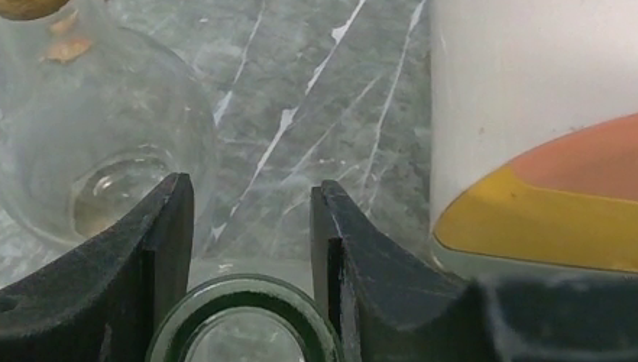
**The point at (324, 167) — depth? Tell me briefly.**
Its depth is about 0.387 metres.

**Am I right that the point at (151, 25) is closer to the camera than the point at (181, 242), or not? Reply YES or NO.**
NO.

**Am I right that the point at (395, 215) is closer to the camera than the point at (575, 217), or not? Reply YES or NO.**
NO.

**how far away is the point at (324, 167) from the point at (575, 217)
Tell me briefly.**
Around 0.181 metres.

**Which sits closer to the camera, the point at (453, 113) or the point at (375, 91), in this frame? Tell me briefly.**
The point at (453, 113) is nearer the lens.

